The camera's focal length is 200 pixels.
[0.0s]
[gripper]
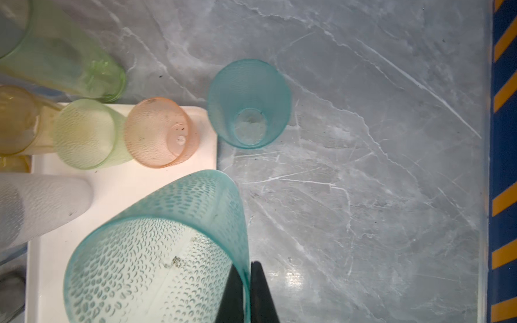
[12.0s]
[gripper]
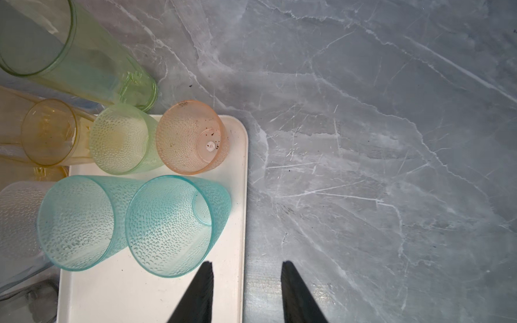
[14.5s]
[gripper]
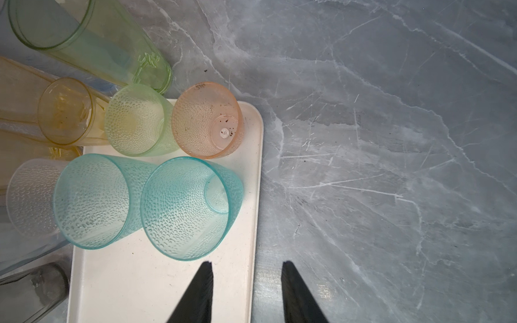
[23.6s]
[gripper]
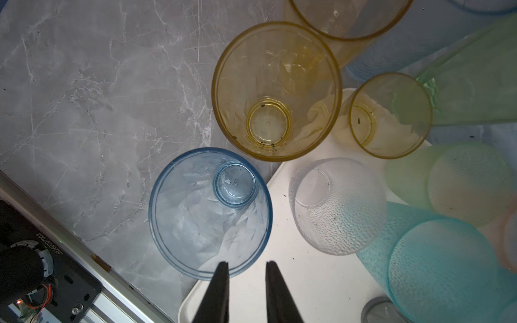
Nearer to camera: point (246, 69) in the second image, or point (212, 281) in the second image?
point (212, 281) in the second image
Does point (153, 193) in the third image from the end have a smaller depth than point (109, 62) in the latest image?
Yes.
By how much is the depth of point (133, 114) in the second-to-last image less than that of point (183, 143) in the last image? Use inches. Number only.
2.5
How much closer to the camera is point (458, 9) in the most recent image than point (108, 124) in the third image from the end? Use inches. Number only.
3.4
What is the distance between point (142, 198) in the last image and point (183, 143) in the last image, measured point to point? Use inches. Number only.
3.7
